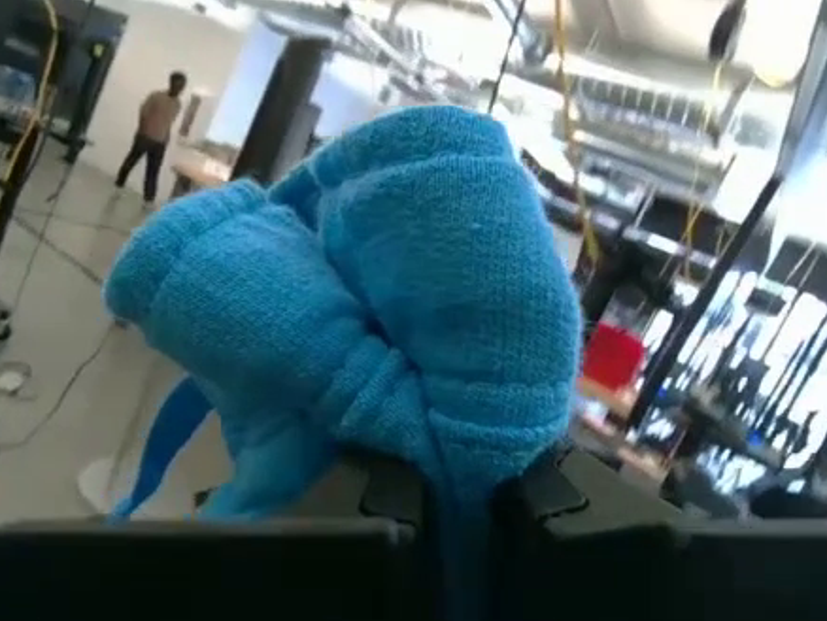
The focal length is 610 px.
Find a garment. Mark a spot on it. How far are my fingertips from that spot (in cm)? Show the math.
Where the fingertips would meet: pixel (433, 407), depth ~ 11.0 cm
Garment: pixel (357, 302), depth ~ 8.6 cm
Ahead = object depth - fingertip depth = 8.6 - 11.0 = -2.4 cm
Right of the fingertips ~ -1.3 cm
Down from the fingertips ~ -1.9 cm
Straight-line distance = sqrt(ahead**2 + right**2 + down**2) = sqrt((-2.4)**2 + (-1.3)**2 + (-1.9)**2) = 3.3 cm
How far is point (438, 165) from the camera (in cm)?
8.1
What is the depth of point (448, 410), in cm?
7.6
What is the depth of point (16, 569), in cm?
3.4
